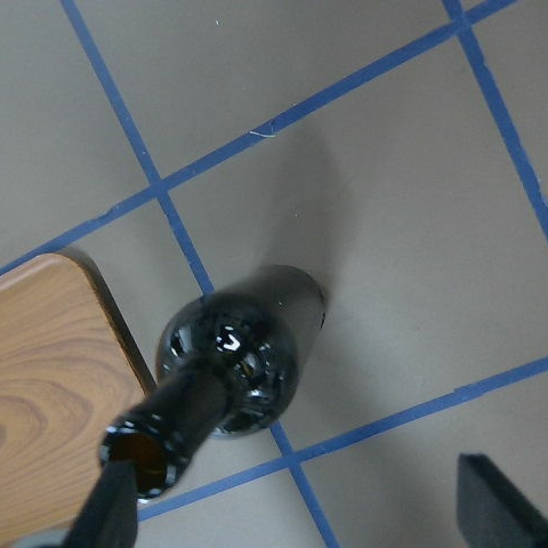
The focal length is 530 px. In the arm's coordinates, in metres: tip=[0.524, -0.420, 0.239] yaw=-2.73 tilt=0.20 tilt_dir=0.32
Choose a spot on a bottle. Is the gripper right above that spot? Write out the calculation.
Bottle: at (240, 354)
Spot straight below the gripper: (335, 318)
Offset right in the picture: about -0.033 m
Offset up in the picture: about 0.015 m (measured in the arm's xy plane; from this camera angle, the point appears below the landing spot)
Picture right, in the arm's axes = (cos(yaw), sin(yaw)) = (cos(-2.73), sin(-2.73)) = (-0.916, -0.400)
Picture up, in the arm's axes = (-sin(yaw), cos(yaw)) = (0.400, -0.916)
Move = offset right * picture right + offset up * picture up = -0.033 * (-0.916, -0.400) + 0.015 * (0.400, -0.916) = (0.036, -0.001) m
Target = tip + move = (0.524, -0.420) + (0.036, -0.001) = (0.560, -0.421) m
Length of the move = sqrt(0.036^2 + (-0.001)^2) = 0.036 m
Lined up (within 0.02 m)? 0.036 >= 0.02, so no
